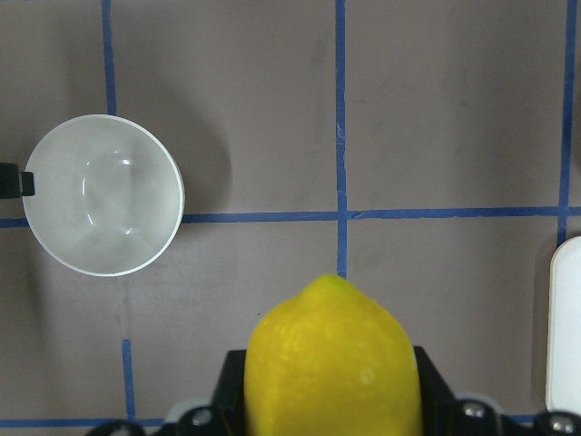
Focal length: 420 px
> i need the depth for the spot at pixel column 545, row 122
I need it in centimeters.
Around 44.3 centimeters.
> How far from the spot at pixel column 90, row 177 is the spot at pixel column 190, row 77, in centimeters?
Roughly 15.4 centimeters.
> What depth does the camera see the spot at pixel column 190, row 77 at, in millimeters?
Estimated at 444 millimeters.
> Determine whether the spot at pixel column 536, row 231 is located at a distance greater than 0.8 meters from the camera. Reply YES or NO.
NO
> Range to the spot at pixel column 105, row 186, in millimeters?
460 millimeters.
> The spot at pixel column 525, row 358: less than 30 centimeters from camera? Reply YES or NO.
NO
